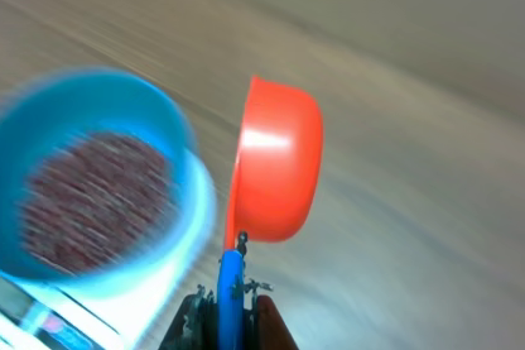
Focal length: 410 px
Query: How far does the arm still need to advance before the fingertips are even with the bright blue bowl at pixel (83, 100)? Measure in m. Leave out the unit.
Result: 0.260
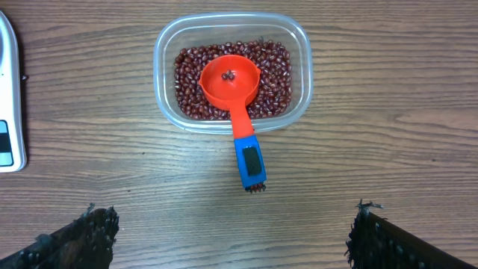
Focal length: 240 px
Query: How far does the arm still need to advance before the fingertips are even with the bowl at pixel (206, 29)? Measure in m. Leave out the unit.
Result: 0.203
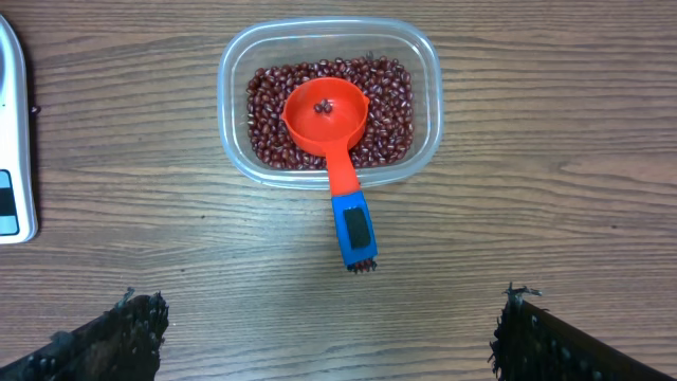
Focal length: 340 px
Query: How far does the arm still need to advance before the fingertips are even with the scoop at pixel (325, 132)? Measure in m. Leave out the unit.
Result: 0.188
